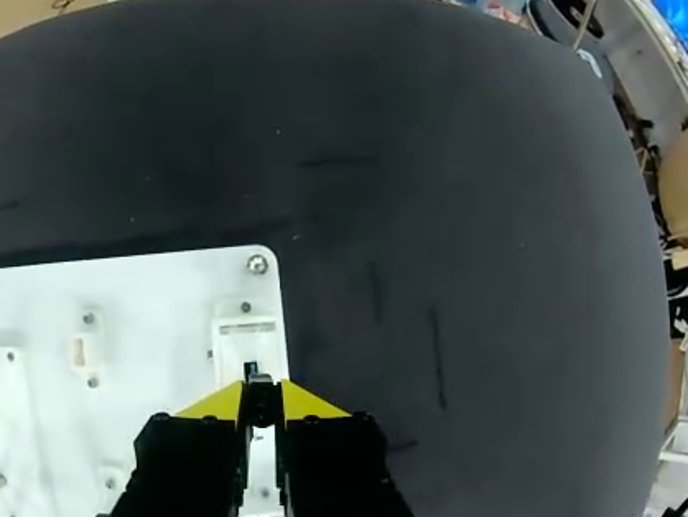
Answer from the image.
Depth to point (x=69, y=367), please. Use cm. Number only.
12.4
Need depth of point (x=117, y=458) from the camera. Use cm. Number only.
12.1
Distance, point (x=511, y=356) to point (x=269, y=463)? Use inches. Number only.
6.0
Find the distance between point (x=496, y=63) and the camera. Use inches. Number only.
10.0
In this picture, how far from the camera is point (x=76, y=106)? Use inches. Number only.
6.1
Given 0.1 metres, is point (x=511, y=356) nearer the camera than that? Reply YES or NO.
NO
